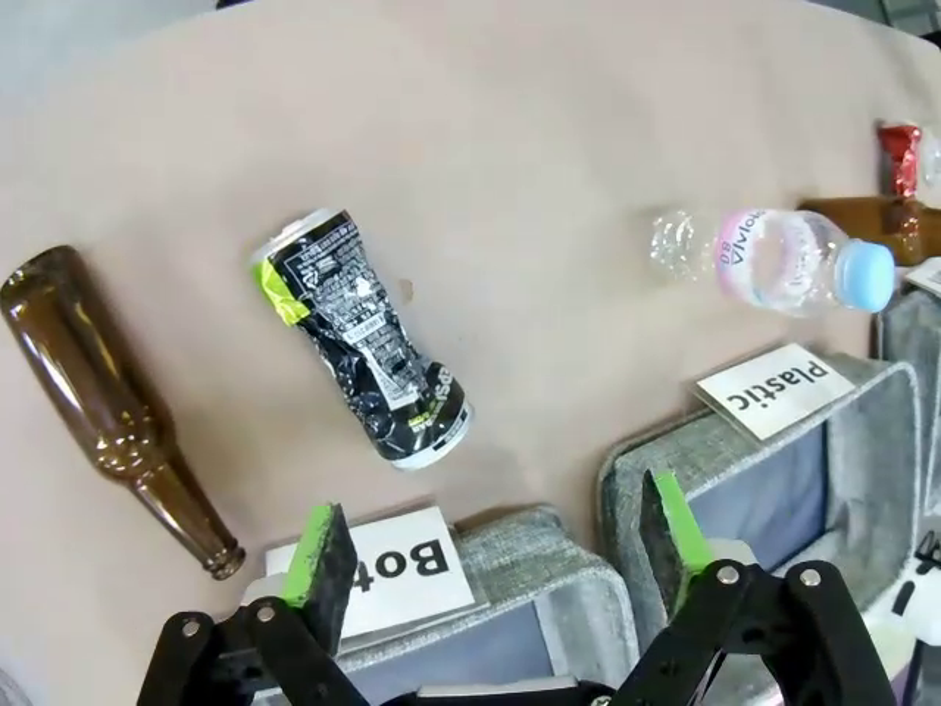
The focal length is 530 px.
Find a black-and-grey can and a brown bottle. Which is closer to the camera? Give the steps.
Black-and-grey can: at (315, 275), depth ≈ 23.1 cm
Brown bottle: at (93, 381), depth ≈ 20.9 cm
Compare the depths: 20.9 < 23.1
Answer: brown bottle
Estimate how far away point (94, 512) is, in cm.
25.6
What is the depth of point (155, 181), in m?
0.242
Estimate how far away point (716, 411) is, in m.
0.353
